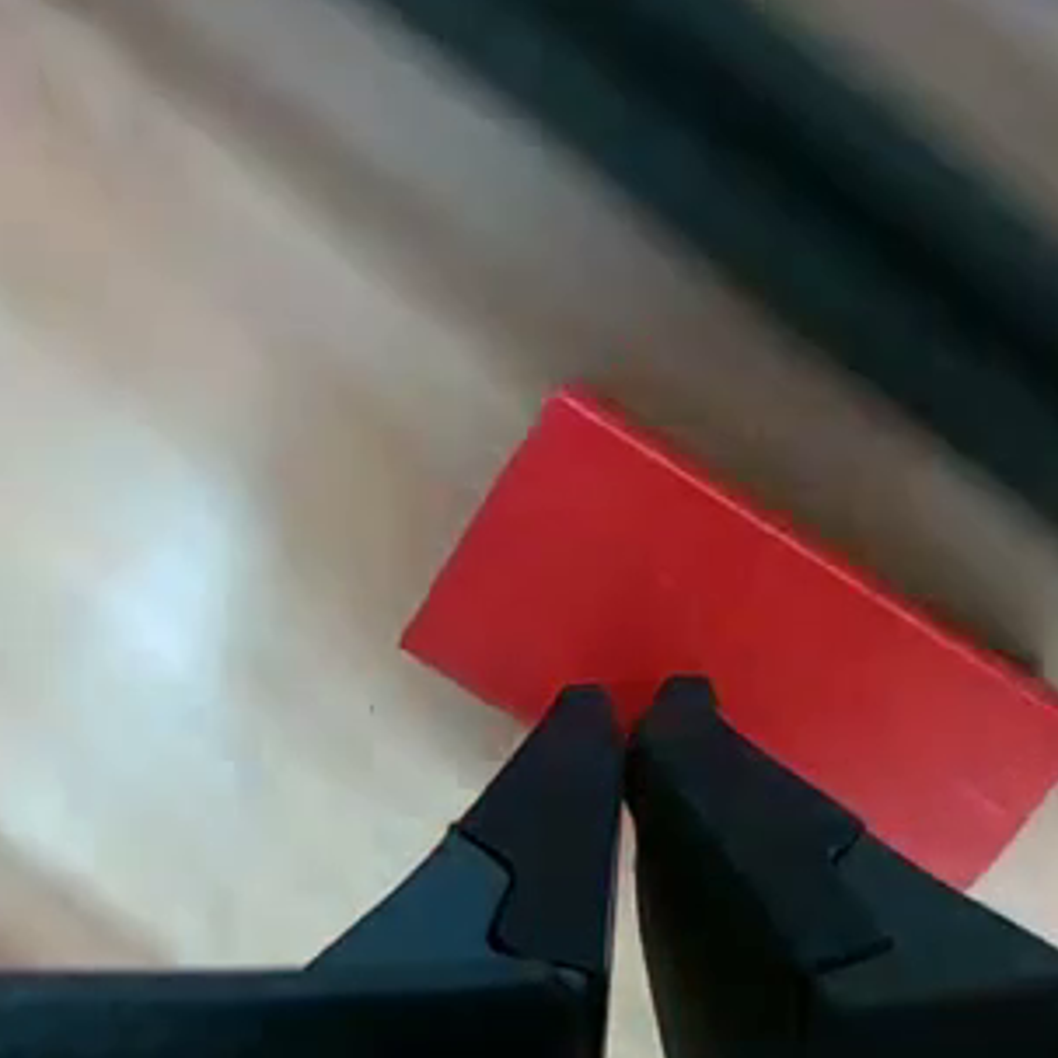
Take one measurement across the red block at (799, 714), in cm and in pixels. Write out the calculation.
Physical size ≈ 6.1 cm
Endpoints: (478, 510), (1005, 846)
Size in the image = √((1005 - 478)² + (846 - 510)²) = 625 px
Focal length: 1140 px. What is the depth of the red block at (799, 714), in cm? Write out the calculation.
Distance = focal length · physical size / size in the image = 1140 · 6.1 / 625 = 11.1 cm
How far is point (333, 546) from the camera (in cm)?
12.6
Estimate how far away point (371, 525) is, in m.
0.12
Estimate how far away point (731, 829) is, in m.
0.07
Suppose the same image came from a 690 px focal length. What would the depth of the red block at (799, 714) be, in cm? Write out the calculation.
Distance = focal length · physical size / size in the image = 690 · 6.1 / 625 = 6.7 cm
